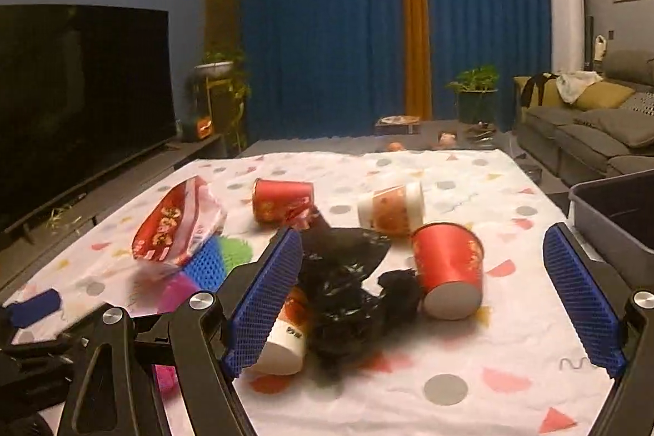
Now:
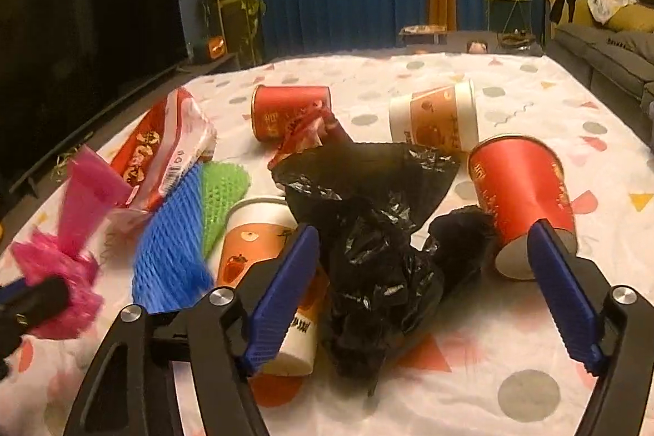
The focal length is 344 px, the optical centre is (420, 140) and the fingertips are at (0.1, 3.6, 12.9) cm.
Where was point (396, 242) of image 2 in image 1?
[354, 284]
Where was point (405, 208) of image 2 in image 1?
[361, 265]
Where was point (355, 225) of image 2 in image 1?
[329, 273]
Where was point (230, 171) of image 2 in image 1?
[238, 244]
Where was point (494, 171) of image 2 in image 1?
[425, 247]
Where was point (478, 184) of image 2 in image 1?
[415, 255]
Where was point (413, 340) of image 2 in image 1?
[368, 353]
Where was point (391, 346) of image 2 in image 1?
[352, 351]
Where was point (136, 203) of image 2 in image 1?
[169, 259]
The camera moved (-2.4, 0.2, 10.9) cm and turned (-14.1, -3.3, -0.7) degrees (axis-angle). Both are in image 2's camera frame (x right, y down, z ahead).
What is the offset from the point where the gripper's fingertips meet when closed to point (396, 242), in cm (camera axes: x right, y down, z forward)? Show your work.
Same point in image 1: (354, 284)
Lens distortion: too large to triangulate
Depth by eye ≈ 13.7 cm
Right of the camera = (x - centre x) · depth / focal length = (396 - 420) · 13.7 / 344 = -1.0 cm
Down from the camera = (y - centre y) · depth / focal length = (242 - 140) · 13.7 / 344 = 4.1 cm
Offset = (right, down, depth) - fingertips = (-1.0, 4.1, 13.7) - (0.1, 3.6, 12.9) = (-1.1, 0.5, 0.8) cm
Is that point where the fingertips would close? maybe
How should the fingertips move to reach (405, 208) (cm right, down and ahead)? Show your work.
Same point in image 1: (361, 265)
Lens distortion: too large to triangulate
Depth by eye ≈ 14.5 cm
Right of the camera = (x - centre x) · depth / focal length = (405 - 420) · 14.5 / 344 = -0.6 cm
Down from the camera = (y - centre y) · depth / focal length = (208 - 140) · 14.5 / 344 = 2.9 cm
Offset = (right, down, depth) - fingertips = (-0.6, 2.9, 14.5) - (0.1, 3.6, 12.9) = (-0.7, -0.7, 1.6) cm
Is that point where the fingertips would close? no
